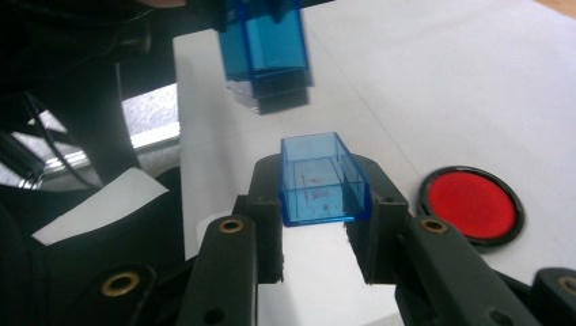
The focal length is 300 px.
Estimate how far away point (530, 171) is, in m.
0.23
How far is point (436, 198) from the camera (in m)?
0.22
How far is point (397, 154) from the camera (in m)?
0.26
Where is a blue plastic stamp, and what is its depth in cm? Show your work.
Pixel: (343, 188)
Opposite edges: (280, 182), (364, 174)
Span in the image = √((364 − 280)² + (182 − 174)²) = 84 px
Actual span ≈ 2.4 cm
Distance = focal length × actual span ÷ span in the image = 300 × 2.4 ÷ 84 = 8.6 cm
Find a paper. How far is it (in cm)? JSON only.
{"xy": [132, 190], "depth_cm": 30.4}
